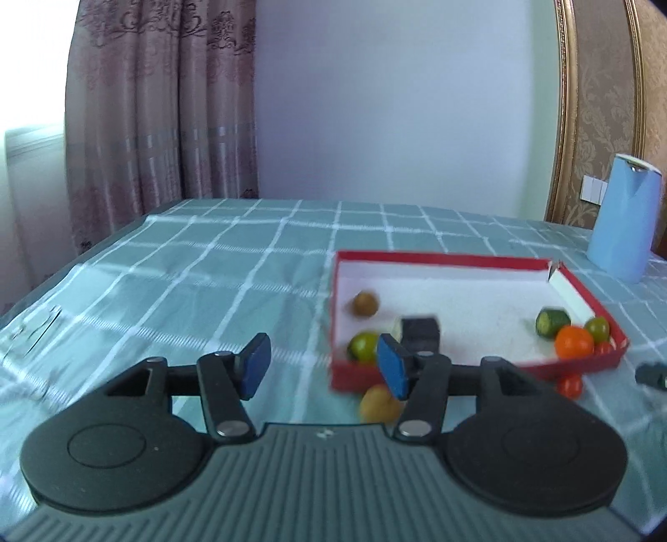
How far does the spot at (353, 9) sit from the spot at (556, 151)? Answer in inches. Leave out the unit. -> 36.3
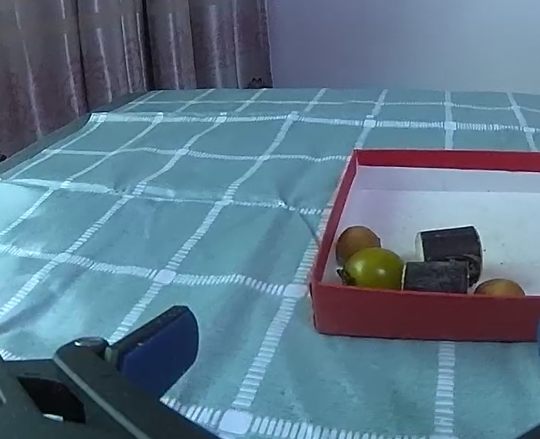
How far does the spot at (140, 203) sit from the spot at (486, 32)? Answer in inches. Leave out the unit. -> 38.9
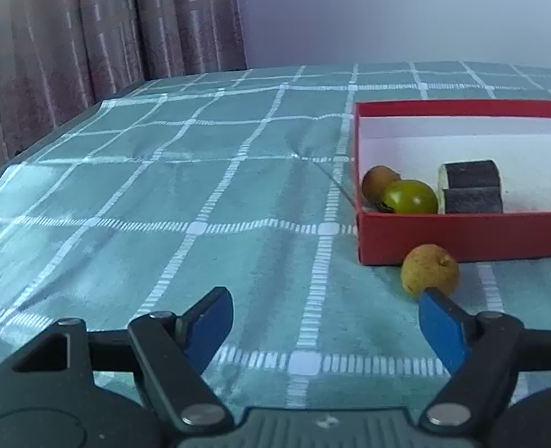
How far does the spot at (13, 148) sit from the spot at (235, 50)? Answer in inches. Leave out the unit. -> 33.1
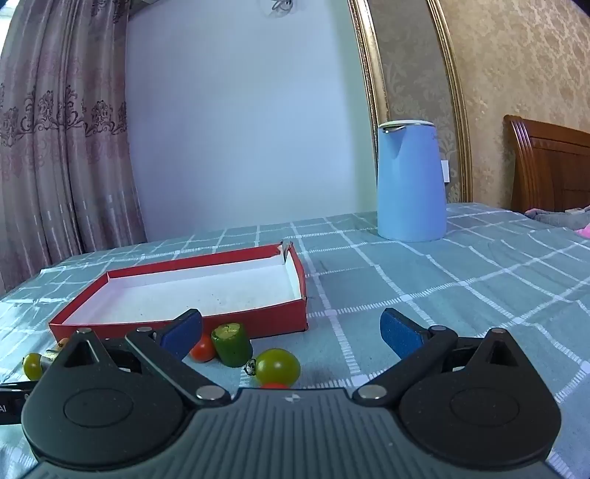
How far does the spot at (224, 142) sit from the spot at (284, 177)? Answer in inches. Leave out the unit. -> 12.8
